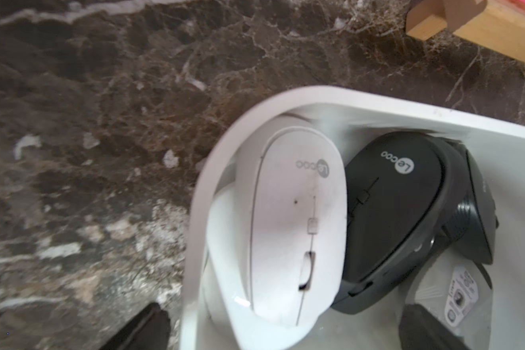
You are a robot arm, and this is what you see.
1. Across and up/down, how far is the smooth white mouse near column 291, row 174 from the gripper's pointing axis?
0.3 cm to the right / 3.2 cm up
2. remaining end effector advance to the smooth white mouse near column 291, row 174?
4.1 cm
